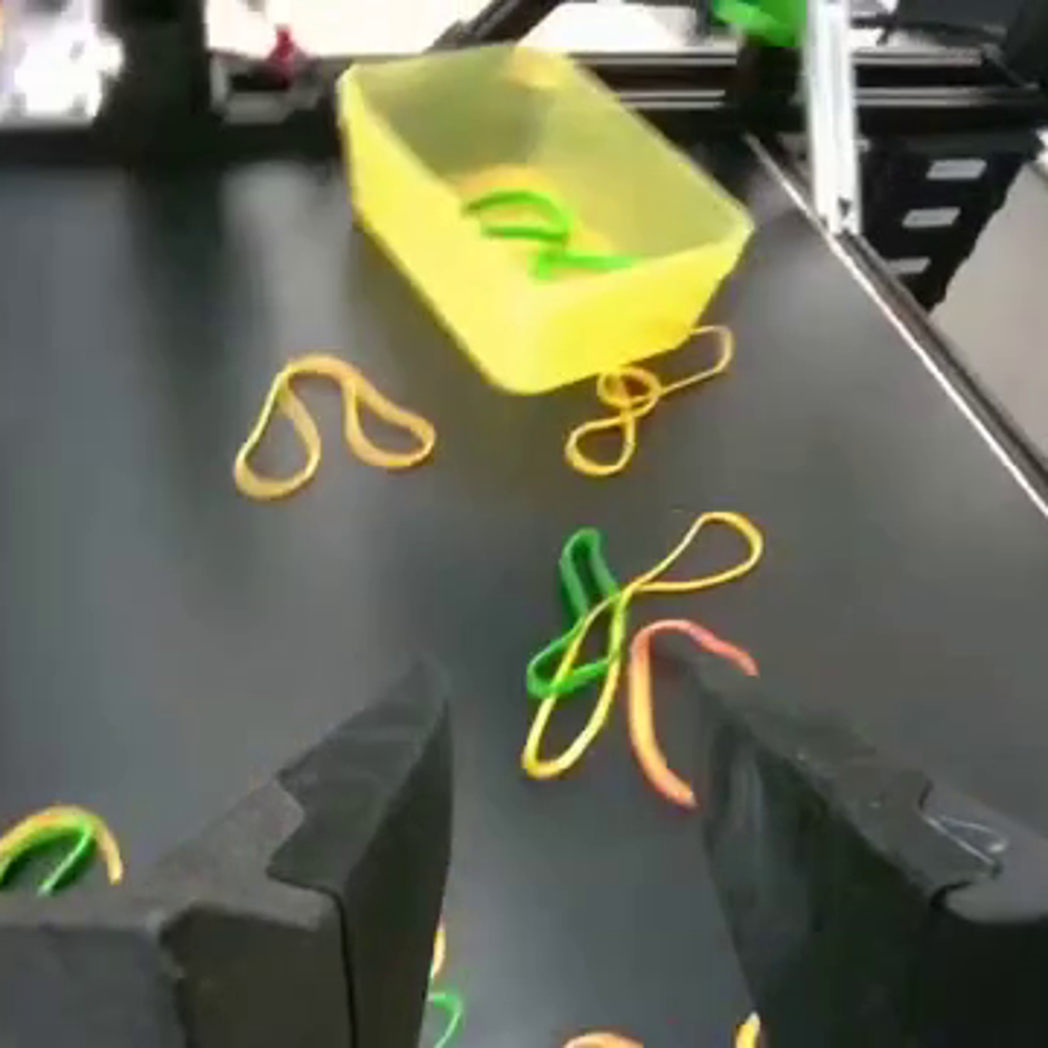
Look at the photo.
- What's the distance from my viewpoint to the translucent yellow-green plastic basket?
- 50.5 centimetres
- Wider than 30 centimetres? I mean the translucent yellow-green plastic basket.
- No
